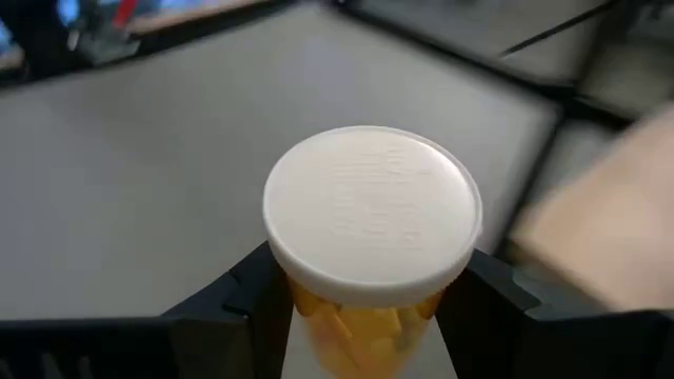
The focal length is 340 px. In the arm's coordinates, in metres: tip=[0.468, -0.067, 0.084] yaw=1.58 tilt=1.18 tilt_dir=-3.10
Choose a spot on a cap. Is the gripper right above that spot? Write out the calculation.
Cap: pixel (371, 216)
Where the gripper would land: (368, 246)
Offset right in the image ~ -0.001 m
Offset up in the image ~ -0.017 m (measured parallel to the ground, though from here the point appears above the landing spot)
Image right, in the arm's axes = (cos(yaw), sin(yaw)) = (cos(1.58), sin(1.58)) = (-0.009, 1.000)
Image up, in the arm's axes = (-sin(yaw), cos(yaw)) = (-1.000, -0.009)
Move = offset right * image right + offset up * image up = -0.001 * (-0.009, 1.000) + (-0.017) * (-1.000, -0.009) = (0.017, -0.001) m
Target = tip + move = (0.468, -0.067) + (0.017, -0.001) = (0.485, -0.068) m
Length of the move = sqrt(0.017**2 + (-0.001)**2) = 0.017 m
Lined up (within 0.02 m)? 0.017 < 0.02, so yes
